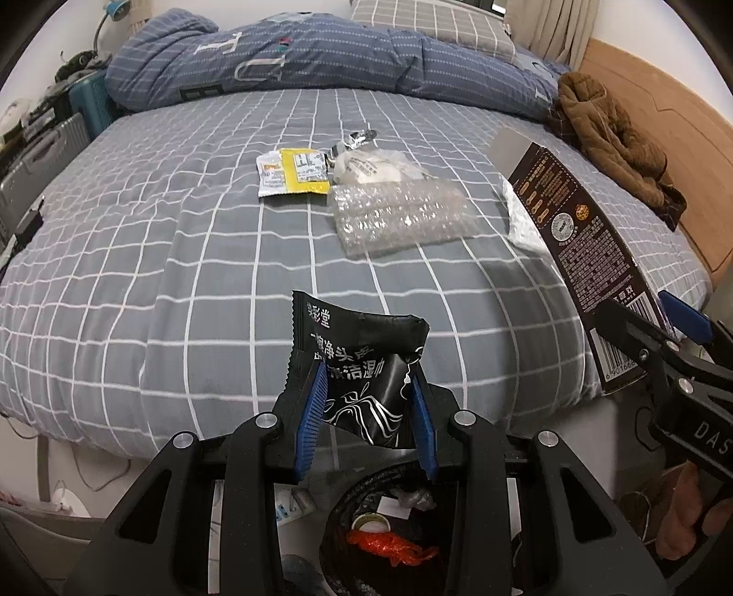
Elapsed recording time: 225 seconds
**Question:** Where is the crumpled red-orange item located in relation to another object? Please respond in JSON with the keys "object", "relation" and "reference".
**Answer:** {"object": "crumpled red-orange item", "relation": "in", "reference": "bin with a black liner"}

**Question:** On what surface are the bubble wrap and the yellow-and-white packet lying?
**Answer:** A bed with a grey checked cover

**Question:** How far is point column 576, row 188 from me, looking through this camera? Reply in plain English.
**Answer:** The z-distance from the camera to point column 576, row 188 is 4.6 inches.

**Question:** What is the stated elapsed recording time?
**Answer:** 225 seconds

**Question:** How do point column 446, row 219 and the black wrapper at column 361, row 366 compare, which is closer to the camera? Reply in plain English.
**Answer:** Out of point column 446, row 219 and the black wrapper at column 361, row 366, closest to the camera is the black wrapper at column 361, row 366.

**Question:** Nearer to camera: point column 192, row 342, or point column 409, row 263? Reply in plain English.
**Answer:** Between point column 192, row 342 and point column 409, row 263, the lens is nearest to point column 192, row 342.

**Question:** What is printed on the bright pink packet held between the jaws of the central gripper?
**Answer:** The packet held by the central gripper is black rather than pink, and it bears white Chinese characters and a white line design.

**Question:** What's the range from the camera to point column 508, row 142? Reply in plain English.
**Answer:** Seen from the camera, point column 508, row 142 lies at a depth of 6.3 inches.

